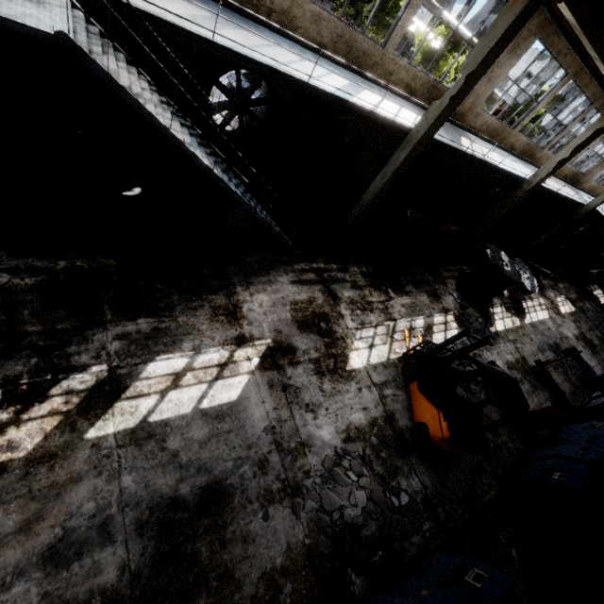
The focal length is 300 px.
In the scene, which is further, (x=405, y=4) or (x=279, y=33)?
(x=405, y=4)

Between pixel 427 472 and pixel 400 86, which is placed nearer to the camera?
pixel 427 472

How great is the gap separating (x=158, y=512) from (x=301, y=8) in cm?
1165

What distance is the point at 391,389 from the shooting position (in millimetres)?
8492

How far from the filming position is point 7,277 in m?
5.56

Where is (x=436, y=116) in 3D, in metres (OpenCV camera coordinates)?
(3.84, -5.30, 8.63)

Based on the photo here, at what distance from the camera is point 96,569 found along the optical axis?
4141 millimetres

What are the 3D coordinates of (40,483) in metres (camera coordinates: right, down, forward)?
(-3.77, 2.61, 4.34)

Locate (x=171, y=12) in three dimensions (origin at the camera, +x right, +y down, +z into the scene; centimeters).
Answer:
(-228, -505, 527)

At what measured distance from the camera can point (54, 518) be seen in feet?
13.8

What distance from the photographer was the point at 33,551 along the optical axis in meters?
3.98

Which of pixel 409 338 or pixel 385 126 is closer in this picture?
pixel 409 338

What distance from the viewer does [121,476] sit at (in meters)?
4.80

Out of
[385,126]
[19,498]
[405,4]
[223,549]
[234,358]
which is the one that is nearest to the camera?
[19,498]

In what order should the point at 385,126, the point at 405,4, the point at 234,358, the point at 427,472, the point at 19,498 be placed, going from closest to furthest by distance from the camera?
the point at 19,498 < the point at 234,358 < the point at 427,472 < the point at 405,4 < the point at 385,126

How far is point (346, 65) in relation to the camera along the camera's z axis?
31.3 ft

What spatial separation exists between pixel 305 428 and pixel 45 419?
463cm

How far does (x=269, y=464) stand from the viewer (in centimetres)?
591

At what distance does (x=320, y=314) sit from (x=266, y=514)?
197 inches

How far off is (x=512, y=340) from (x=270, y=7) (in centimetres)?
1496

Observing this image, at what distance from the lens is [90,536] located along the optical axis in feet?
14.1

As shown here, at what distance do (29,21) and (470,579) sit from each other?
10.1 meters

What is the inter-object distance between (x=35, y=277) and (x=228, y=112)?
7051 millimetres
